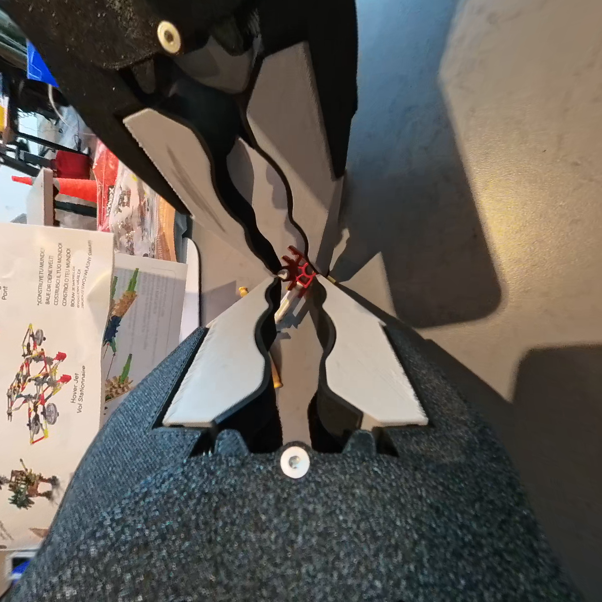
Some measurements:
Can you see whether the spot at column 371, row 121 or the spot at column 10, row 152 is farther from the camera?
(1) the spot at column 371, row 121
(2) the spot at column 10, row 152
(2) the spot at column 10, row 152
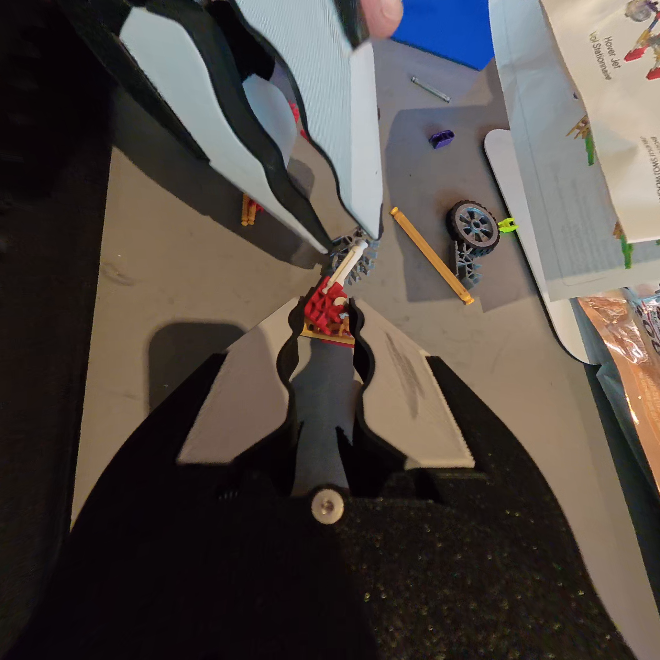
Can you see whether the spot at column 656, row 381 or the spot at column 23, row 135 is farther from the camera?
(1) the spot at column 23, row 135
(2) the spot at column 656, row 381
(2) the spot at column 656, row 381
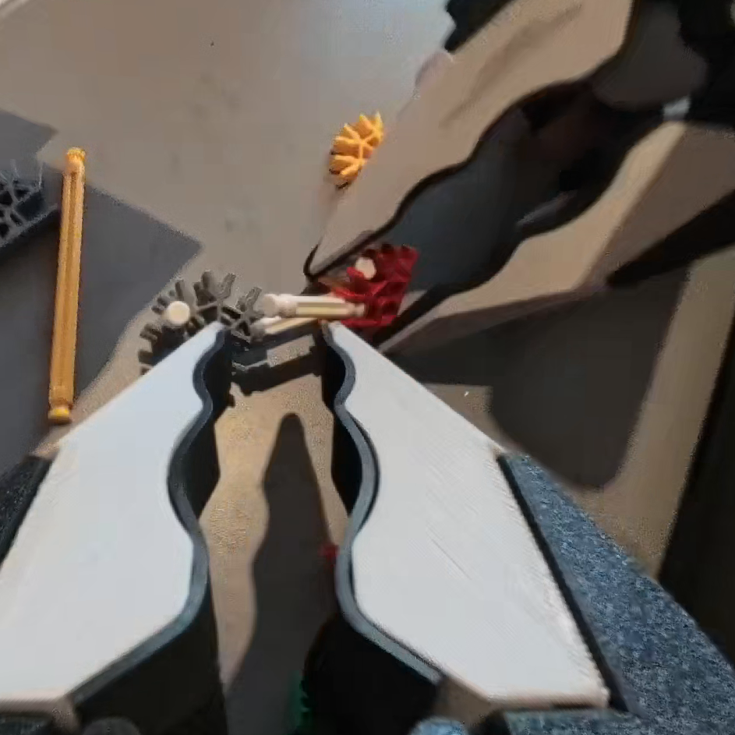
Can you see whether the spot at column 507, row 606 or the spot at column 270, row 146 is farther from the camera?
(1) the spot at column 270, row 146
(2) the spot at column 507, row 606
(1) the spot at column 270, row 146
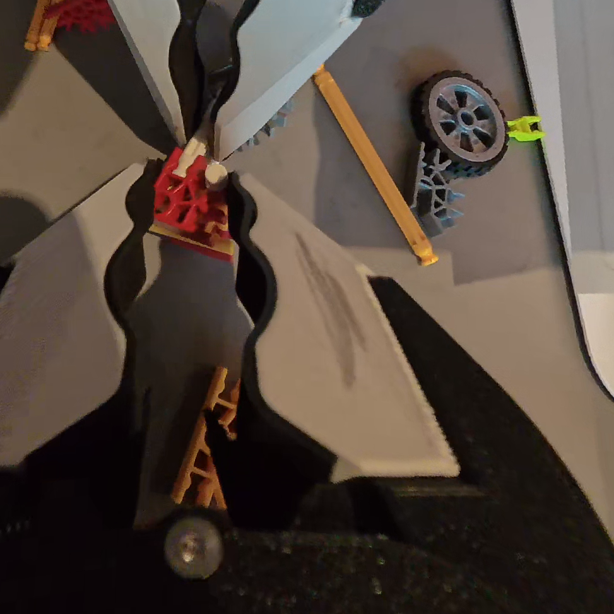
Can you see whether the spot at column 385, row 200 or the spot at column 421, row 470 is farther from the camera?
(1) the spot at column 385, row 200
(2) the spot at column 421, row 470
(1) the spot at column 385, row 200
